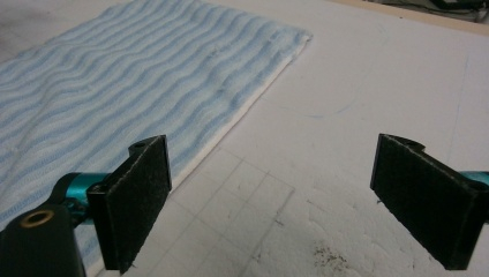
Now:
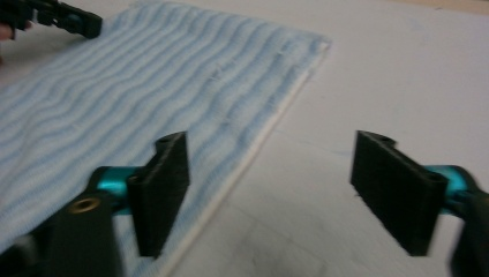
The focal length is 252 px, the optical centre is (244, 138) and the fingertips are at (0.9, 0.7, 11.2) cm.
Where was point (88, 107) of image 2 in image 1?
[100, 73]
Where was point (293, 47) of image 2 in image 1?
[280, 37]
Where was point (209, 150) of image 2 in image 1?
[206, 108]
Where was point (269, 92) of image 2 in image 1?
[258, 70]
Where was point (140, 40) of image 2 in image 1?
[147, 24]
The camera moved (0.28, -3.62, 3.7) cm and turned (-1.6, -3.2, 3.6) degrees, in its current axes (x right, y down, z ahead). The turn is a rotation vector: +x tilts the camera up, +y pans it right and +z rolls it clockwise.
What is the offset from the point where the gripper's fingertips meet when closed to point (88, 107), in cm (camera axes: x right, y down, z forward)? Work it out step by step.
In image 1: (100, 73)
Lens distortion: small
With the camera's turn undone = (100, 73) rotated by (1.6, 3.2, -3.6) degrees = (113, 76)
Shift in y = 76 - 107 = -31 px
Pixels from centre = 76 - 138 = -62 px
Depth = (focal length × move down - pixels from centre × move ahead) / shift = (252 × (-3.62) - (-62) × 3.7) / (-31) = (-912.24 - (-229.4)) / (-31) = -682.84 / (-31) = 22.0 cm
Right of the camera ≈ -13.8 cm
Down from the camera ≈ -2.7 cm
Offset = (right, down, depth) - fingertips = (-13.8, -2.7, 22.0) - (0.9, 0.7, 11.2) = (-14.7, -3.4, 10.8) cm
Between the fingers? no
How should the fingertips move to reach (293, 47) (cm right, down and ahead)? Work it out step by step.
In image 1: (280, 37)
Lens distortion: small
With the camera's turn undone = (280, 37) rotated by (1.6, 3.2, -3.6) degrees = (288, 25)
Shift in y = 25 - 47 = -22 px
Pixels from centre = 25 - 138 = -113 px
Depth = (focal length × move down - pixels from centre × move ahead) / shift = (252 × (-3.62) - (-113) × 3.7) / (-22) = (-912.24 - (-418.1)) / (-22) = -494.14 / (-22) = 22.5 cm
Right of the camera = (x - centre x) × depth / focal length = (293 - 244) × 22.5 / 252 = 4.4 cm
Down from the camera = (y - centre y) × depth / focal length = (47 - 138) × 22.5 / 252 = -8.1 cm
Offset = (right, down, depth) - fingertips = (4.4, -8.1, 22.5) - (0.9, 0.7, 11.2) = (3.5, -8.8, 11.3) cm
Between the fingers? no
